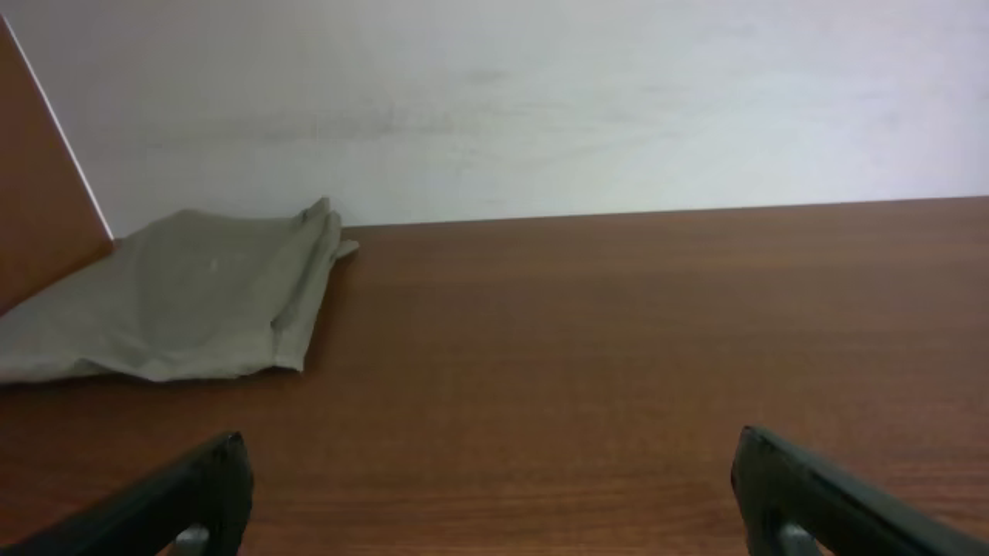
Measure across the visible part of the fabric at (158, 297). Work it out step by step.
Physical size ≈ 26.7 cm
Edges: (13, 309), (324, 284)
Apparent size = sqrt((324 - 13)^2 + (309 - 284)^2) = 312 px
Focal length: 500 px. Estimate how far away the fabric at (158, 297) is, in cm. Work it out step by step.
Depth = focal length * physical size / apparent size = 500 * 26.7 / 312 = 42.8 cm
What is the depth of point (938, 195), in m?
0.59
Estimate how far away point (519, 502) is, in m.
0.28
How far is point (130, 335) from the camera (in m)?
0.41
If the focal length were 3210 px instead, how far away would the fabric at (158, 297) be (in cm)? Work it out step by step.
Depth = focal length * physical size / apparent size = 3210 * 26.7 / 312 = 274.7 cm
